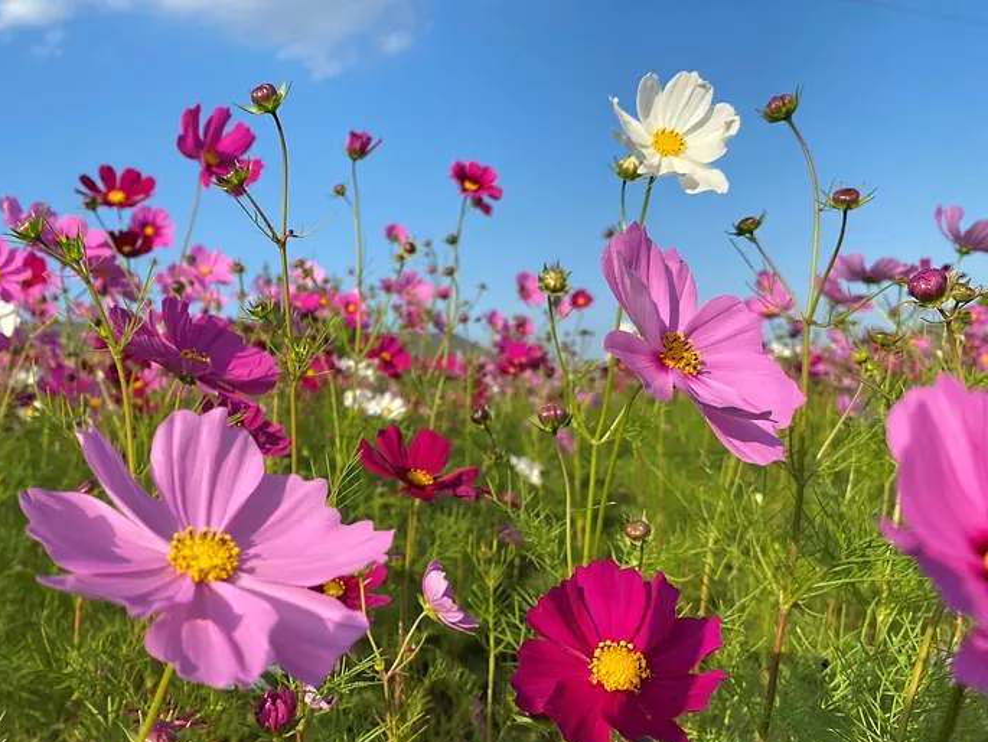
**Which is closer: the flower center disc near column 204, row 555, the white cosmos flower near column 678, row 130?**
It's the flower center disc.

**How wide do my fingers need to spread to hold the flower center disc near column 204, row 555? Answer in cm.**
The flower center disc near column 204, row 555: about 1.7cm.

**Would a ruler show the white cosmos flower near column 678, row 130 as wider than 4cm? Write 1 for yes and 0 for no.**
1

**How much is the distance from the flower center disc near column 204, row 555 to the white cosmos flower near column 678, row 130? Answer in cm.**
Roughly 33.3cm.

